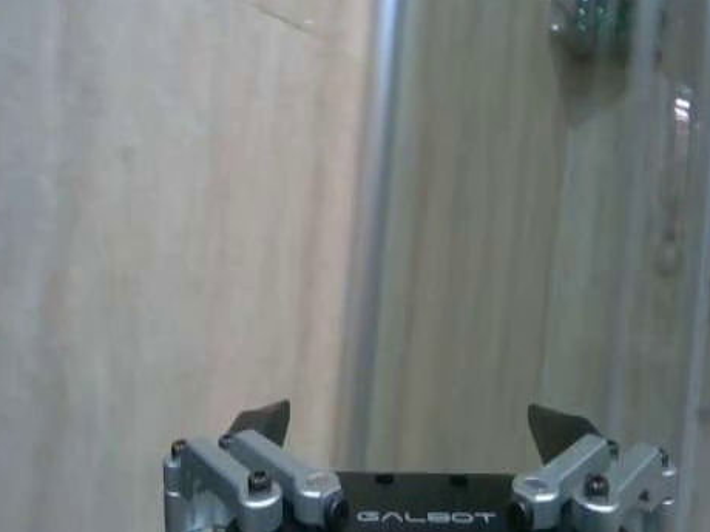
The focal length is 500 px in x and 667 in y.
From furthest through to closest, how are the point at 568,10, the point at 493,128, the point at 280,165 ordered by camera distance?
the point at 568,10 → the point at 493,128 → the point at 280,165

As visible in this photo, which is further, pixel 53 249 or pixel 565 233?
pixel 565 233

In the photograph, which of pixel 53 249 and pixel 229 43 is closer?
pixel 53 249

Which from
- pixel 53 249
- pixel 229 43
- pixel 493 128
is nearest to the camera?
pixel 53 249

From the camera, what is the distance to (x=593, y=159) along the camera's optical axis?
53.68 inches

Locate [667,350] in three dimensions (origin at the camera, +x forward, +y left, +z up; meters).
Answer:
(0.533, -0.347, -0.070)

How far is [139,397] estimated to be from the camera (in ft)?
1.868

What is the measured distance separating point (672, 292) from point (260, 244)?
1.614ft

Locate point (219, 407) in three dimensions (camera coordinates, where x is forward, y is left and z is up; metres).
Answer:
(0.648, 0.167, -0.133)

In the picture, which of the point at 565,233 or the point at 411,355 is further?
the point at 565,233

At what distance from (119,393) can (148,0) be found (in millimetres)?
313

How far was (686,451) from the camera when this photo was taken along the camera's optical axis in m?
0.555

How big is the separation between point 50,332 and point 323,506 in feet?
1.531

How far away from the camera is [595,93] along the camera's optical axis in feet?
4.462

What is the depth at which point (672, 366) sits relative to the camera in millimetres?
532

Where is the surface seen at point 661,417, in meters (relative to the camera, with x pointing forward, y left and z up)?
(0.536, -0.341, -0.125)

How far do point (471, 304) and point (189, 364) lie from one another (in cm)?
39.3

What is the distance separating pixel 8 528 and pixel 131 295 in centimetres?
19.3

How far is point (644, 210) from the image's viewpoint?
536 mm

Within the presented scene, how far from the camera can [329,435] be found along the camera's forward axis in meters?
0.796

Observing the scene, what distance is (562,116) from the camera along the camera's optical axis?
52.85 inches

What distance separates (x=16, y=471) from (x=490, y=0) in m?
0.796

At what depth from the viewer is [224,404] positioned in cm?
65.2
